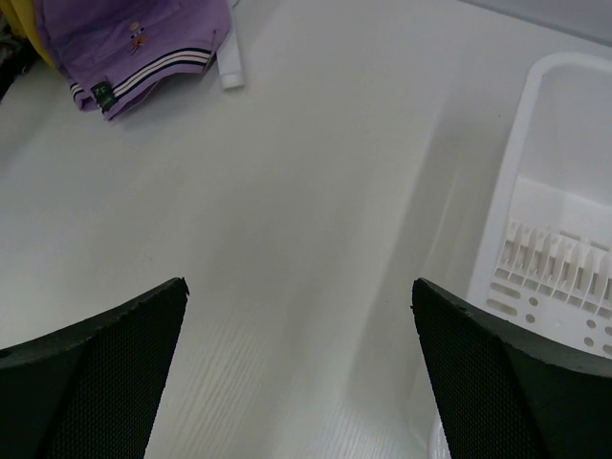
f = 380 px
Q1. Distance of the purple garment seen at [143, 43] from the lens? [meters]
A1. 0.456

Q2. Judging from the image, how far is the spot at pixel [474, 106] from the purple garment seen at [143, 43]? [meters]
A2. 0.423

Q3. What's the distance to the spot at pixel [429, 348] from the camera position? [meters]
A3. 0.129

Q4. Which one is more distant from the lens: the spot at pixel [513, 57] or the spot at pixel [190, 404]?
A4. spot at pixel [513, 57]

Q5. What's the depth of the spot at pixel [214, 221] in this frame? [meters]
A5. 0.425

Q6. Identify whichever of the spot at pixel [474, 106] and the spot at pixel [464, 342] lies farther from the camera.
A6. spot at pixel [474, 106]

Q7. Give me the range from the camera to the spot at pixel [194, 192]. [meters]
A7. 0.437

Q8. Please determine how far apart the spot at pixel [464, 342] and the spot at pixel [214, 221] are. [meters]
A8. 0.358

